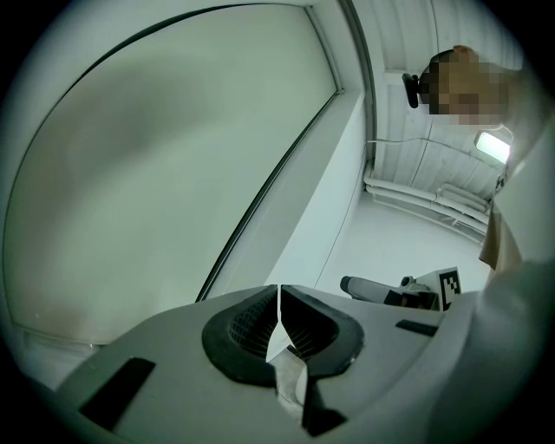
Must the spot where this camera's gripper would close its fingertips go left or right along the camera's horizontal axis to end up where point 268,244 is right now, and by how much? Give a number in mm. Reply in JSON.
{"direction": "left", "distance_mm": 44}

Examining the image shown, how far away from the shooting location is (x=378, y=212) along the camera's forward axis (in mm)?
1731

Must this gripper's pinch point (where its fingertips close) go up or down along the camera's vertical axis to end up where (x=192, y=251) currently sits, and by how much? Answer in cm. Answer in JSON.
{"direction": "down", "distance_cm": 4.9}

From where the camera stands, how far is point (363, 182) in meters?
1.768

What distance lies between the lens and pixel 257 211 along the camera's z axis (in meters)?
0.605

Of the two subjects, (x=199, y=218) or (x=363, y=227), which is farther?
(x=363, y=227)

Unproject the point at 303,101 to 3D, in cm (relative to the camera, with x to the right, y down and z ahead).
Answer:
(14.4, -69.2, 58.8)

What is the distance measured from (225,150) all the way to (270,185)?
285 mm

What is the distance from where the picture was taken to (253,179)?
1.767 ft

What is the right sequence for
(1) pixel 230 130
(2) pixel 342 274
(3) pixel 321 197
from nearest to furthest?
(1) pixel 230 130
(3) pixel 321 197
(2) pixel 342 274

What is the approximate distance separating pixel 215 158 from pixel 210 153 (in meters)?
0.025

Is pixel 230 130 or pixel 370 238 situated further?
pixel 370 238

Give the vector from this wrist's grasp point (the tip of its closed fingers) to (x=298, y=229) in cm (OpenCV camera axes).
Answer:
(7.1, -2.8, 38.5)

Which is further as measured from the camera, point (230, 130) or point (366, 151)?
point (366, 151)

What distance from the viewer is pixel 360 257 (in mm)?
1609

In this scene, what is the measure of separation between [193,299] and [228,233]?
1.108 feet

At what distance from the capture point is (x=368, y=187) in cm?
167.0

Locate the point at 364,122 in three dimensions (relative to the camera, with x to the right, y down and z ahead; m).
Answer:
(0.885, -1.023, 1.003)

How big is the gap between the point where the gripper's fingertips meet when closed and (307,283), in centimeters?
85.0

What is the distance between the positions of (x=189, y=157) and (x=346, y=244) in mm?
1970

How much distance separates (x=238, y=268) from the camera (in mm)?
512

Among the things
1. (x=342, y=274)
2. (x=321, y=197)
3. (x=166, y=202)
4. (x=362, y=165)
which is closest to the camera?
(x=166, y=202)

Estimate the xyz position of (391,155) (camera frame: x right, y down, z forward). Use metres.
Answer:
(1.533, -0.907, 1.331)

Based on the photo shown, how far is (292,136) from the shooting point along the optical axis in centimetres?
62.8

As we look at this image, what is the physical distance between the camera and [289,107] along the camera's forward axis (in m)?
0.535

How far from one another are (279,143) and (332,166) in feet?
0.906

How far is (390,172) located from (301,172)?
1.944m
